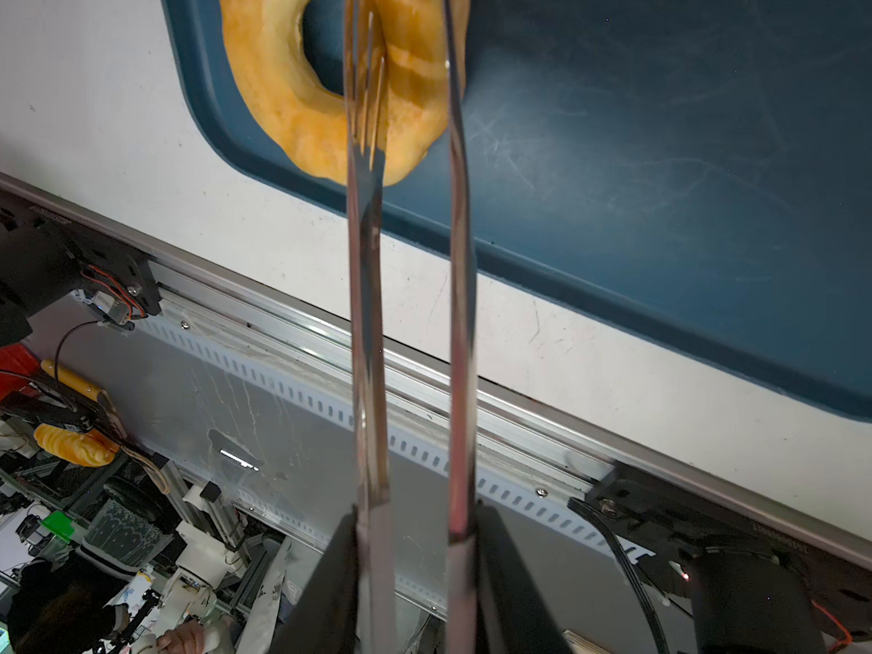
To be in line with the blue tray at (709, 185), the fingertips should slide 112 mm to the right.
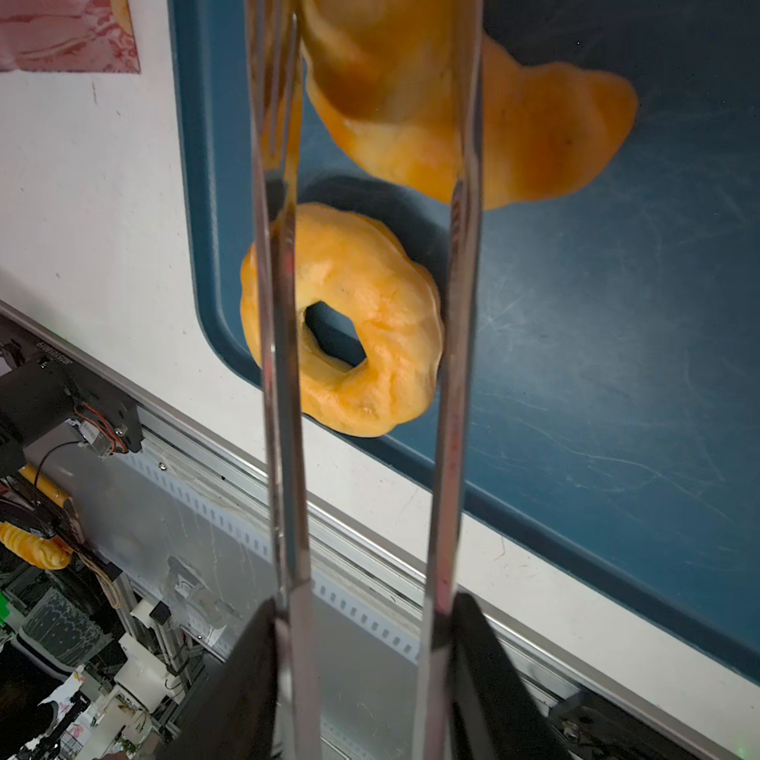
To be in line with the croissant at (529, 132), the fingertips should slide 43 mm to the right.
